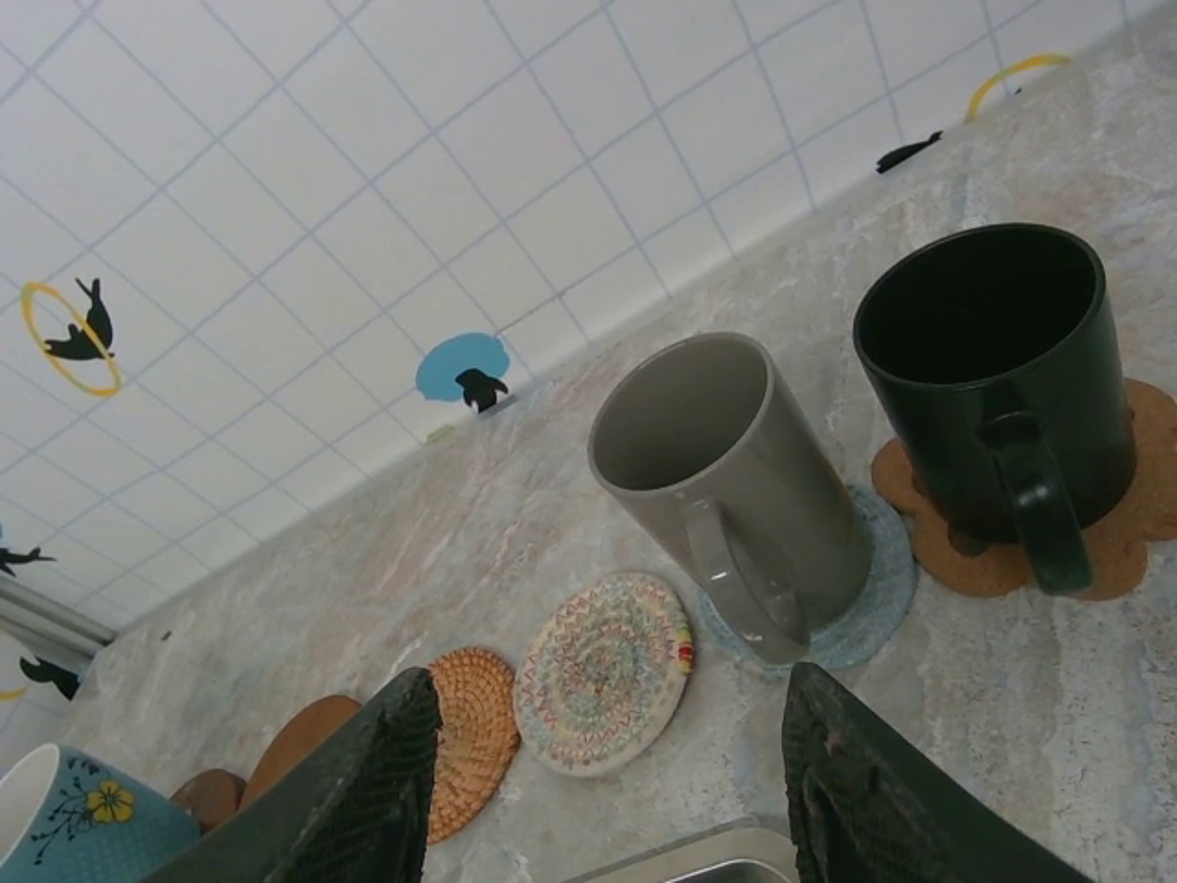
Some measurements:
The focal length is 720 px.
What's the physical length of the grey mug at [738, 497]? 13.4 cm
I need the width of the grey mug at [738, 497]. 7.0 cm
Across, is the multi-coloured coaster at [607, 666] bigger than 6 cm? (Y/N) Y
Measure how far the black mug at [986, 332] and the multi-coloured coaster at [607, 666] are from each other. 23.0 cm
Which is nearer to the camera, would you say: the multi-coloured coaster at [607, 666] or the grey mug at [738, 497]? The grey mug
